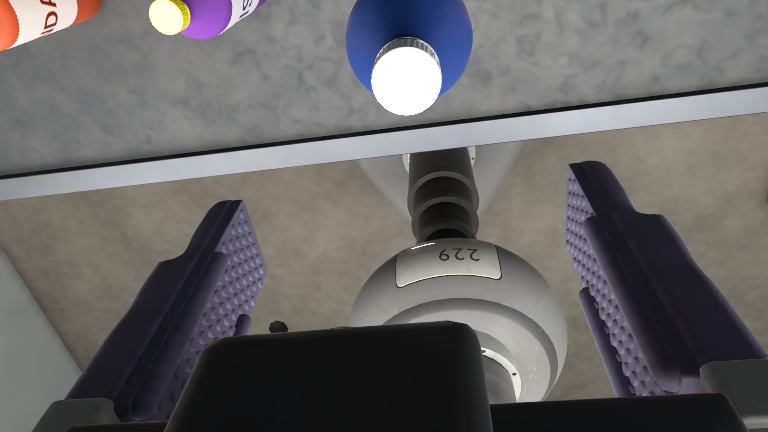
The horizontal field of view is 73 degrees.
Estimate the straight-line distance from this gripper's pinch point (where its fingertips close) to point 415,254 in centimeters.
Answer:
58.7

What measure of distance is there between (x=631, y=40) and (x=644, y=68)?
0.154 ft

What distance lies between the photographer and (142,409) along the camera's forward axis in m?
0.096

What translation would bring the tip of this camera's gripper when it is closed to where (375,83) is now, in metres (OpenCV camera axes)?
(-0.010, -0.062, 0.077)

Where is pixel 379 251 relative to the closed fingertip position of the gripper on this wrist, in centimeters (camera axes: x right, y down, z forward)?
(-2.3, 12.9, 174.6)

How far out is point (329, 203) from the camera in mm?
1808

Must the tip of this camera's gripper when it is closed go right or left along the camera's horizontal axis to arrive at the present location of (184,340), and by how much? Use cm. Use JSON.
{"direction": "left", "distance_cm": 4.9}

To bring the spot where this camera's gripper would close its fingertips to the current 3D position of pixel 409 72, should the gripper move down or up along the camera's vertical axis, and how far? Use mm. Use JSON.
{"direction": "up", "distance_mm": 66}

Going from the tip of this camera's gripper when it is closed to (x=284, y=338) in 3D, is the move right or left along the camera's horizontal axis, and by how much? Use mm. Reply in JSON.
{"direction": "left", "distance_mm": 17}

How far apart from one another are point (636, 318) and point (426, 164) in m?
1.110

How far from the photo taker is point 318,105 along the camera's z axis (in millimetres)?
786

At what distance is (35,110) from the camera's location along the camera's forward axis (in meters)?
0.815

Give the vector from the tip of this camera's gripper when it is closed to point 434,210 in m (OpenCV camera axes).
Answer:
(0.096, -0.013, 0.891)

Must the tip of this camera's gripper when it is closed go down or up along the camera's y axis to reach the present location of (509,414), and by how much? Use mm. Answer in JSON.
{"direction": "down", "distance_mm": 25}

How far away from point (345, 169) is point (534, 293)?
1.108 meters

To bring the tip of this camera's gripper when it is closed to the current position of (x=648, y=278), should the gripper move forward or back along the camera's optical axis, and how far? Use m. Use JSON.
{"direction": "back", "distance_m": 0.057}

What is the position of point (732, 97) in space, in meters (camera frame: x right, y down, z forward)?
(0.491, -0.167, 0.728)

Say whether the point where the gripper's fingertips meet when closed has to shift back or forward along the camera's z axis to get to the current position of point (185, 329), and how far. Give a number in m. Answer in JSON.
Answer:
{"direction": "back", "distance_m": 0.046}

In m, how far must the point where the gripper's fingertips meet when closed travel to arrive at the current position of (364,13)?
0.163

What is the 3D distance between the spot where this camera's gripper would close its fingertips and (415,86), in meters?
0.098
